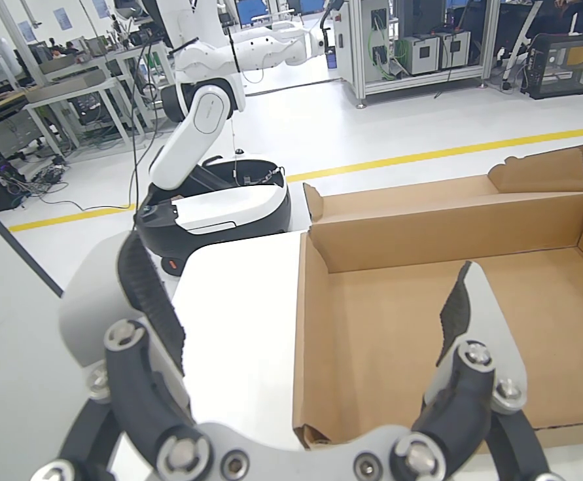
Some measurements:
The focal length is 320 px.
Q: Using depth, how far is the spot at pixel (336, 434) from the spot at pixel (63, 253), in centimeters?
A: About 230.8cm.
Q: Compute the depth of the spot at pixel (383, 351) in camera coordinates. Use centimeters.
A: About 28.9cm.
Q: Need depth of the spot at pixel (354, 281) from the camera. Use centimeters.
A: About 36.7cm.
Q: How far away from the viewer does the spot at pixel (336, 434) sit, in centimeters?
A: About 23.0cm.
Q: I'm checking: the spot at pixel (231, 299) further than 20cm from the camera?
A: Yep.
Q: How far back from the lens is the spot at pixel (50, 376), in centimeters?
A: About 42.1cm.
